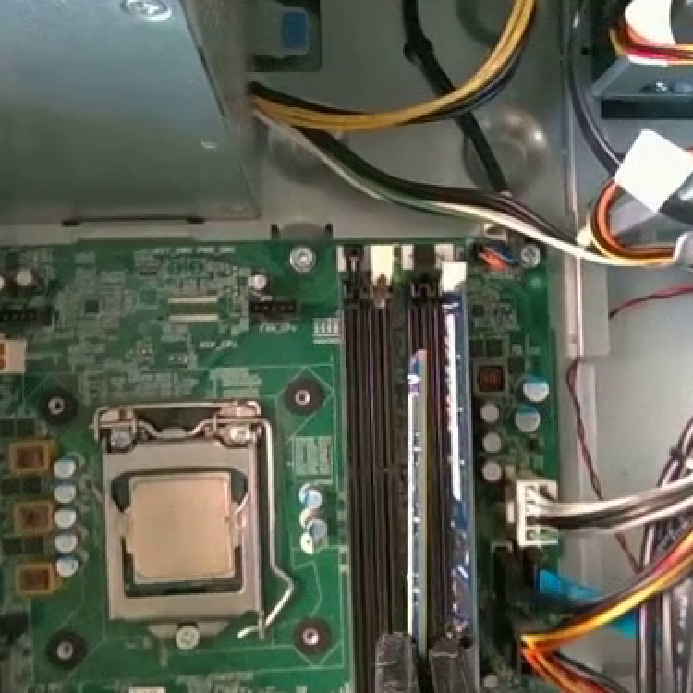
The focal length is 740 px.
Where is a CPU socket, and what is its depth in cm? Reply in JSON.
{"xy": [187, 468], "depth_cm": 22.3}
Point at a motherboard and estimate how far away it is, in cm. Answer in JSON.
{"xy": [72, 514], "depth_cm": 21.7}
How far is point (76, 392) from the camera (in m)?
0.225
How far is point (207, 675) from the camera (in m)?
0.228
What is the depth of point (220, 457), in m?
0.224
